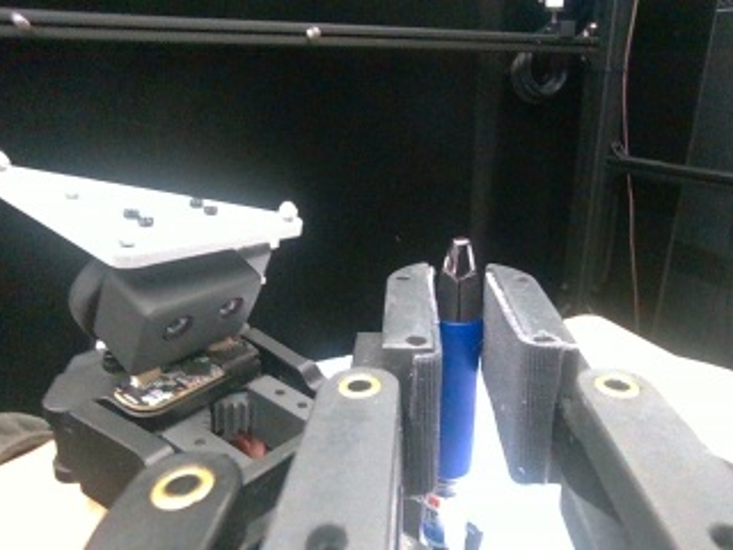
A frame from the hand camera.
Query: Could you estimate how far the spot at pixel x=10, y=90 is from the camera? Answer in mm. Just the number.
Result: 804
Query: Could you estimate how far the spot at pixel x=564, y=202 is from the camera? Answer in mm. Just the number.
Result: 1386
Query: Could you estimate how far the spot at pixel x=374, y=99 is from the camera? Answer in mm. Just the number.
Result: 1053
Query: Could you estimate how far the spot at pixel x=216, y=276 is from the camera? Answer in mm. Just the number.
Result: 150
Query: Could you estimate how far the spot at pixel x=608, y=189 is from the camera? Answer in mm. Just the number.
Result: 1308
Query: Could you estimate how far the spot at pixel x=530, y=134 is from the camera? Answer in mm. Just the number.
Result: 1267
